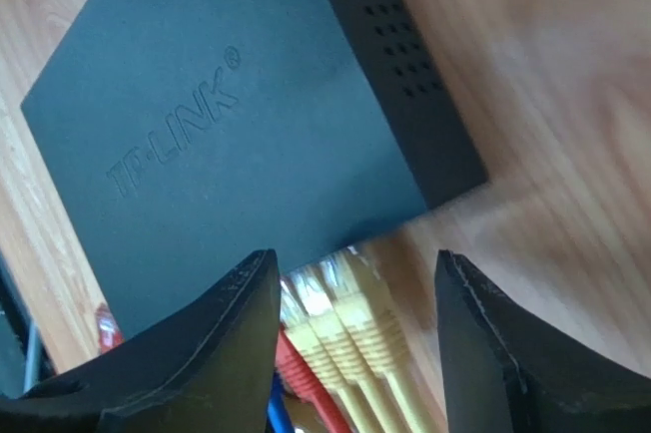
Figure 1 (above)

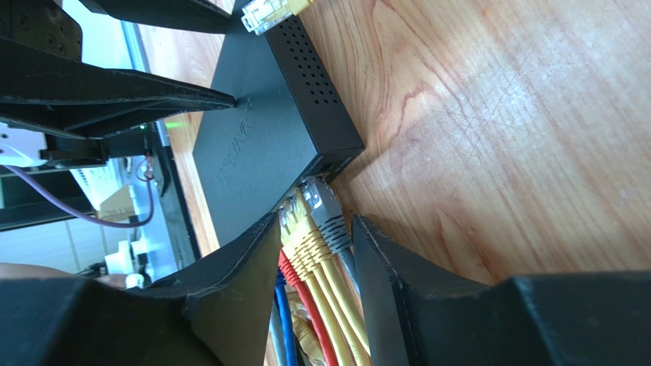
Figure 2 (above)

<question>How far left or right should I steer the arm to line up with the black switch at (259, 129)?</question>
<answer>Left: 31 mm</answer>
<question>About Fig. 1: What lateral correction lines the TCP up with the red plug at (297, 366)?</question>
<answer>Left: 17 mm</answer>
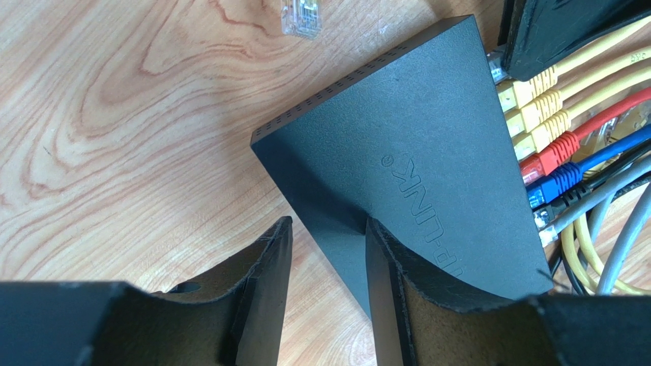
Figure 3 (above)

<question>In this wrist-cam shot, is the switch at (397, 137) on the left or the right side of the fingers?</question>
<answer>Right</answer>
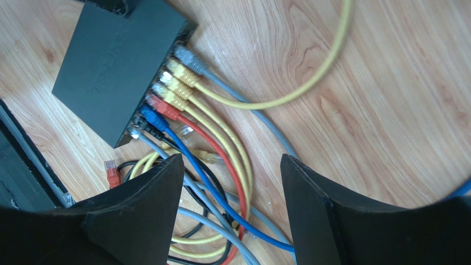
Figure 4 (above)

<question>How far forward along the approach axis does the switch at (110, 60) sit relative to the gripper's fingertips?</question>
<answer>124 mm</answer>
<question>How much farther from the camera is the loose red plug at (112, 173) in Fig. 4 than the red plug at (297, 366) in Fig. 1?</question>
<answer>112 mm</answer>
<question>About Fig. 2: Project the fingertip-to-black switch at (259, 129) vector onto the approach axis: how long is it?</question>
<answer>45 mm</answer>
